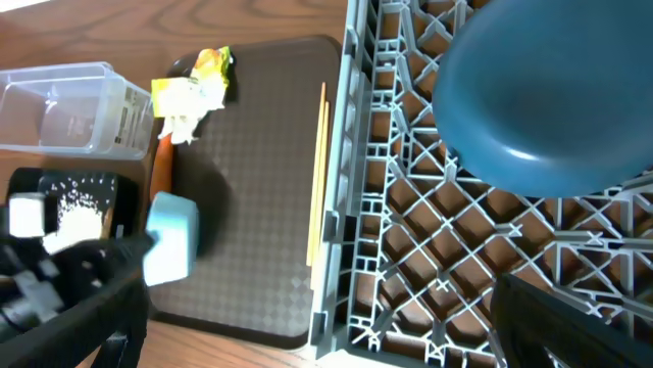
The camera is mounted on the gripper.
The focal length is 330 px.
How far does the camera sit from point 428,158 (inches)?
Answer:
Roughly 15.0 inches.
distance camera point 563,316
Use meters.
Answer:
The depth is 0.070 meters.
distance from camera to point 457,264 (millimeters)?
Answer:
Estimated at 352 millimeters.
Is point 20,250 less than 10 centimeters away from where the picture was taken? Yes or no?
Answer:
no
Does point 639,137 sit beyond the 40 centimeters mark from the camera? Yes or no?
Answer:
no
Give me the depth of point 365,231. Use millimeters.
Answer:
Approximately 397 millimeters.
